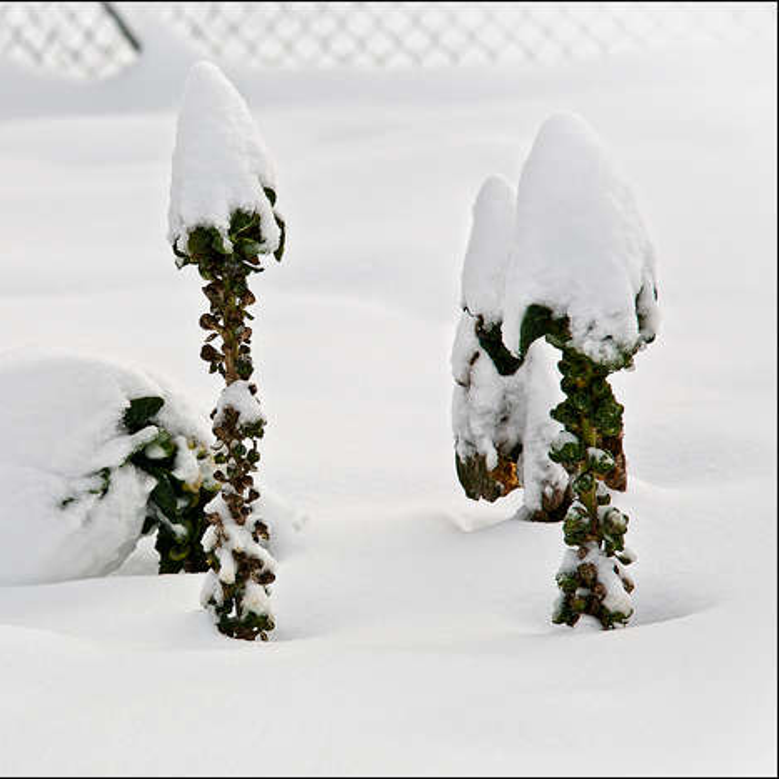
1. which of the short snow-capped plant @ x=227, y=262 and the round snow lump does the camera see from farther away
The round snow lump
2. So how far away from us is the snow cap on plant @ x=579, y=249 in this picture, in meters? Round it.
1.6 metres
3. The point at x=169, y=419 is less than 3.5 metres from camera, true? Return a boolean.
True
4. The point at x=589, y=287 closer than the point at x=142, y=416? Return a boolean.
True
